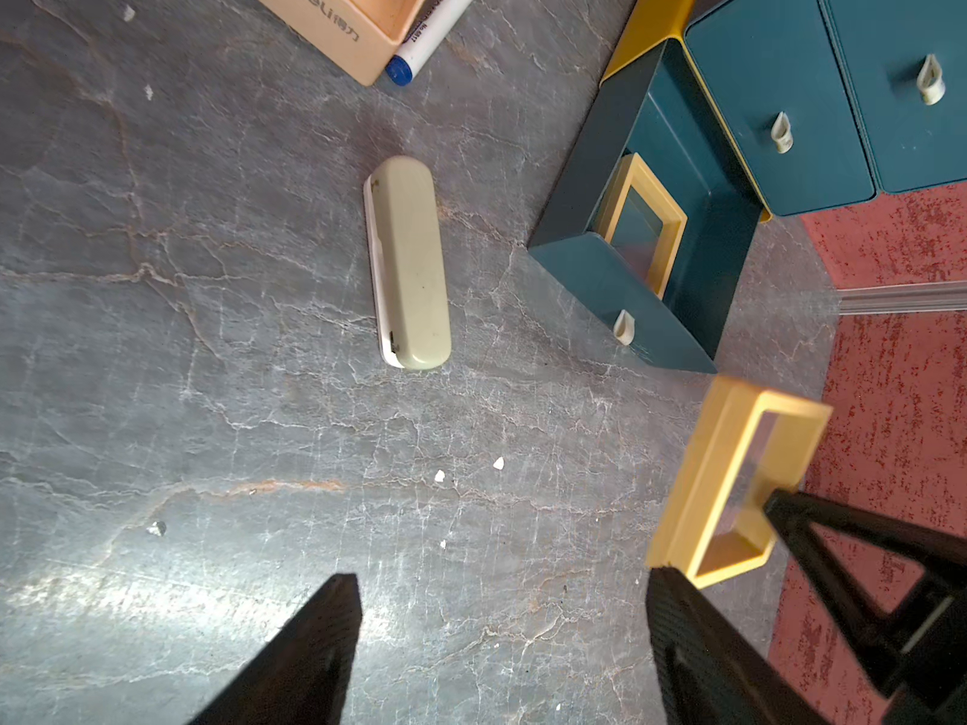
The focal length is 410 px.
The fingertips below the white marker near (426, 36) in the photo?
yes
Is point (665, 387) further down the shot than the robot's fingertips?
no
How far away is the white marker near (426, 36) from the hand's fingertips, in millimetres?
273 mm
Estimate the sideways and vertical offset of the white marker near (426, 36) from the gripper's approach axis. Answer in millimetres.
left: 46 mm, up: 139 mm
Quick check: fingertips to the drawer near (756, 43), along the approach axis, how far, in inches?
10.2 in
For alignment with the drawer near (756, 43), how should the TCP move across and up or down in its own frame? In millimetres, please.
right: 164 mm, up: 140 mm
